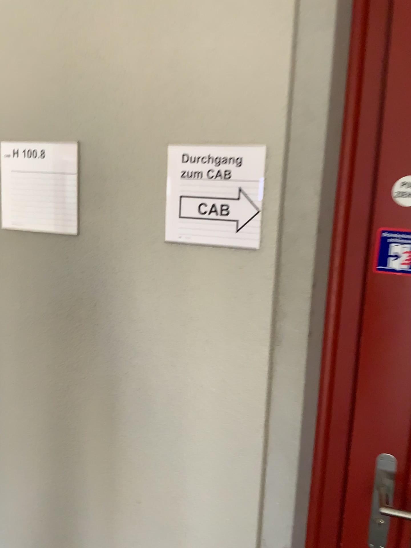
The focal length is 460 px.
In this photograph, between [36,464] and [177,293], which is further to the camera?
[36,464]

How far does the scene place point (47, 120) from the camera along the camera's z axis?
1067mm

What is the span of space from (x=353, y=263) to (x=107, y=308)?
1.85 feet

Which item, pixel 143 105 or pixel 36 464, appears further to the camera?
pixel 36 464

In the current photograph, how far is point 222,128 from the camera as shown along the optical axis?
37.0 inches

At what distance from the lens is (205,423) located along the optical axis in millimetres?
1039

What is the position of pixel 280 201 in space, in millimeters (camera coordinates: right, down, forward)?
(153, -134, 924)

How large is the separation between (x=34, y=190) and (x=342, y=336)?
0.79 metres

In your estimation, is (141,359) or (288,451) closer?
(288,451)

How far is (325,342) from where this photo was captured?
1.00 meters

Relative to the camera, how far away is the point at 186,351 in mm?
1029

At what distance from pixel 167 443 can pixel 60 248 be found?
53cm

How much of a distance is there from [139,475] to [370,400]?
22.5 inches

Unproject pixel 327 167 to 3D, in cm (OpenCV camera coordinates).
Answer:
(23, -19, 86)

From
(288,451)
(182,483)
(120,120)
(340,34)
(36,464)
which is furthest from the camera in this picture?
(36,464)

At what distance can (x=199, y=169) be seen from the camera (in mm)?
968

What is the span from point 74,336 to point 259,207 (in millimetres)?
545

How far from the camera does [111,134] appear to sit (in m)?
1.02

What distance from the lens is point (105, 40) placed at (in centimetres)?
100

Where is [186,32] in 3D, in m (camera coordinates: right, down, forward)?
(-0.04, -0.48, 0.94)

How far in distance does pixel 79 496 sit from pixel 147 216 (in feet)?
2.43

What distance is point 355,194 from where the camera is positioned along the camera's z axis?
95cm

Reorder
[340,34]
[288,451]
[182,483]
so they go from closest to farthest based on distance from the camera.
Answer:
[340,34] → [288,451] → [182,483]
